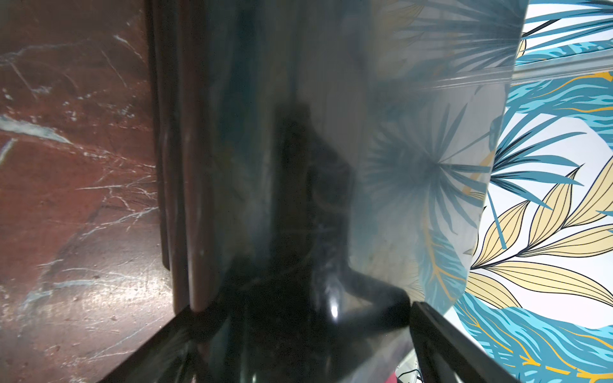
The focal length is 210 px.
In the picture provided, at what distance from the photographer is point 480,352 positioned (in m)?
0.07

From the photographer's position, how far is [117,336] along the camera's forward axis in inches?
7.30

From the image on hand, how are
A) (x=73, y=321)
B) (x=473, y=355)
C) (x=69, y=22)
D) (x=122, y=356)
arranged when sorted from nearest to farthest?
1. (x=473, y=355)
2. (x=69, y=22)
3. (x=73, y=321)
4. (x=122, y=356)

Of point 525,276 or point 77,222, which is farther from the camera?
point 525,276

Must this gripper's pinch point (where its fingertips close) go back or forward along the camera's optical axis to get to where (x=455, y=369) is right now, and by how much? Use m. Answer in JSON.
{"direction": "back", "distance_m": 0.027}

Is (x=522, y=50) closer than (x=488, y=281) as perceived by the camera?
Yes

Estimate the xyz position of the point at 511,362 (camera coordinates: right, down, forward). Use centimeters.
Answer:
(54.9, 42.7, 56.7)

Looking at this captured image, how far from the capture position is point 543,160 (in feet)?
1.82

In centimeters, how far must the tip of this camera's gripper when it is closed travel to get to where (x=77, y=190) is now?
18.3

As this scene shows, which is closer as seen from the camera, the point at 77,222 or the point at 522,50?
the point at 77,222

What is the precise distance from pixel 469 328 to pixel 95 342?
861 millimetres

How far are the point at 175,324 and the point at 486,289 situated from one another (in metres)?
0.82

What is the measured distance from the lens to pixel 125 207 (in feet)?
0.57

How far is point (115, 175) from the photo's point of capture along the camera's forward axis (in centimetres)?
16.6

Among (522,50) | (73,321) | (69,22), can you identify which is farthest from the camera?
(522,50)

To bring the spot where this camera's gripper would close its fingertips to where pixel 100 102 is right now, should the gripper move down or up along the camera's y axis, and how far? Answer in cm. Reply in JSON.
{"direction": "up", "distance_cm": 11.0}

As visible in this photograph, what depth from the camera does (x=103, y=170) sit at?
6.37 inches

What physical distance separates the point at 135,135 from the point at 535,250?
0.84 meters

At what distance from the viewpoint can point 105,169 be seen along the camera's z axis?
0.16 metres

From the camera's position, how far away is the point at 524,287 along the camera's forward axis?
560mm

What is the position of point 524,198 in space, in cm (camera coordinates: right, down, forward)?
(59.0, 1.9, 57.5)

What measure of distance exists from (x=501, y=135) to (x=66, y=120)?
2.900 feet

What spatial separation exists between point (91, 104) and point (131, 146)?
0.03m

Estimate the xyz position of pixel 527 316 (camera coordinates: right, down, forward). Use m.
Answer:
(0.576, 0.305, 0.552)

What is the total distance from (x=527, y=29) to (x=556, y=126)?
0.25 m

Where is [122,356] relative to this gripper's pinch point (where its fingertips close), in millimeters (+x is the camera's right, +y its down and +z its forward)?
(-163, 88, 95)

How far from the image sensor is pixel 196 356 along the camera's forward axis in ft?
0.25
